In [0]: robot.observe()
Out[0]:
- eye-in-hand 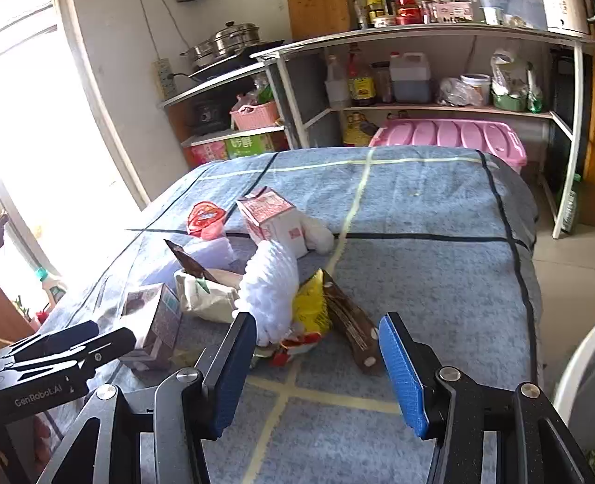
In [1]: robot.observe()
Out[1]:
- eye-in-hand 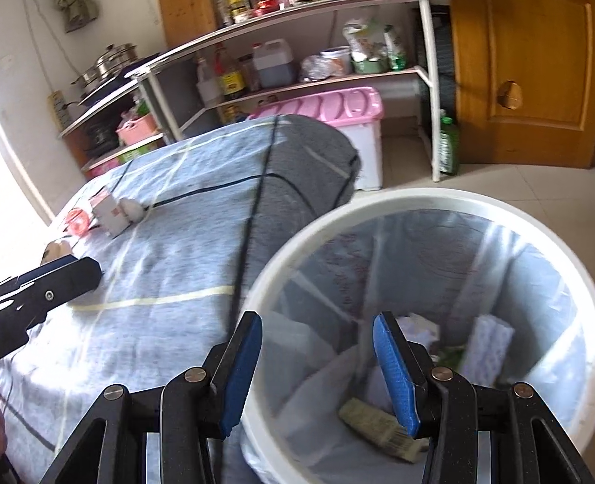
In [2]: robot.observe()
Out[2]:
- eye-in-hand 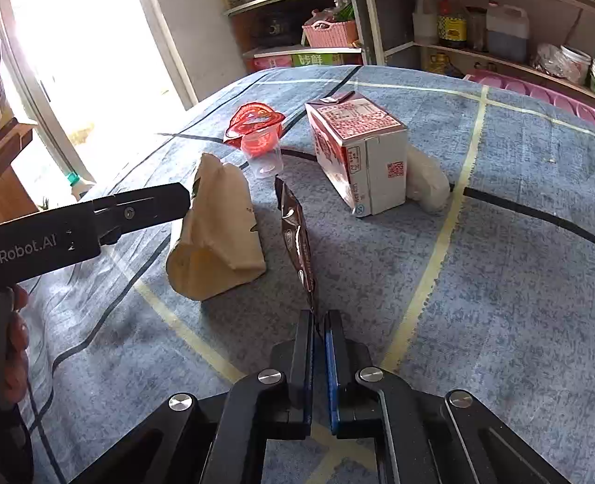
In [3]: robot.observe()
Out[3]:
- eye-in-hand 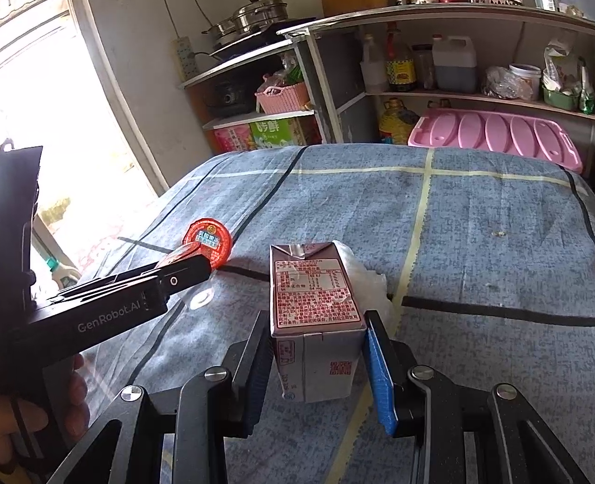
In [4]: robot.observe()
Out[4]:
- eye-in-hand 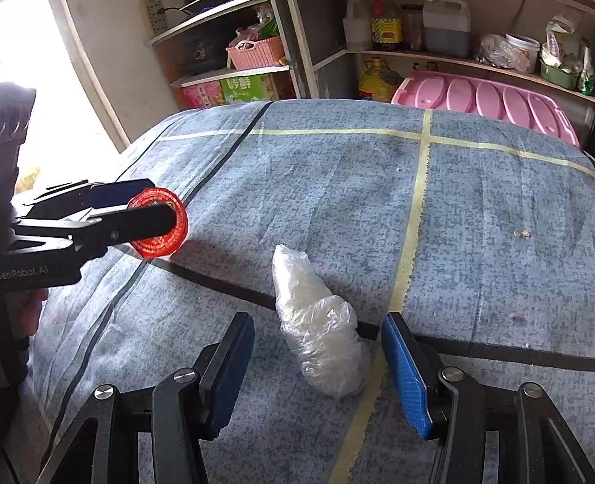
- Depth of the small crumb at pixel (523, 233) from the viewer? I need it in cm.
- 12.4 centimetres
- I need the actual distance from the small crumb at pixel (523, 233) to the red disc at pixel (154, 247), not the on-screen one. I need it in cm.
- 22.0 centimetres
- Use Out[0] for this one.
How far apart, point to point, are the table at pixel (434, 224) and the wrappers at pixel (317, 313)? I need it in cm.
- 14.7 centimetres
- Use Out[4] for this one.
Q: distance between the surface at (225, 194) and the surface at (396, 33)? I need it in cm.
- 97.6 centimetres
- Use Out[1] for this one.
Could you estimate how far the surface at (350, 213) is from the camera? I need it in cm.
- 22.6 centimetres
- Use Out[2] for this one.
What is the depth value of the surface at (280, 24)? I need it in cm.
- 101.8 centimetres
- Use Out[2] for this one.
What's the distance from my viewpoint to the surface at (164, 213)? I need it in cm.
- 13.1 centimetres
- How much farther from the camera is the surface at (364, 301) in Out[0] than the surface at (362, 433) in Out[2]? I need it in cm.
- 14.3 centimetres
